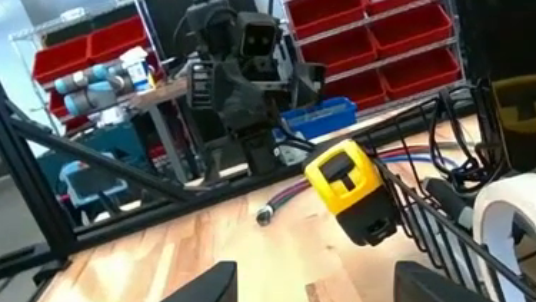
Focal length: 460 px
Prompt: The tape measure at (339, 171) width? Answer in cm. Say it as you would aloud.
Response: Five centimetres.

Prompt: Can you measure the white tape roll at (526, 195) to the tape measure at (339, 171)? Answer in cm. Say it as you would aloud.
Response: Seventeen centimetres.

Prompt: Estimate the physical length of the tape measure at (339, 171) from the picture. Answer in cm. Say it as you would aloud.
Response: Eight centimetres.

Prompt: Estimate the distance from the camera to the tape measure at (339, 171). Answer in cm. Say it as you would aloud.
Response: Thirty-six centimetres.

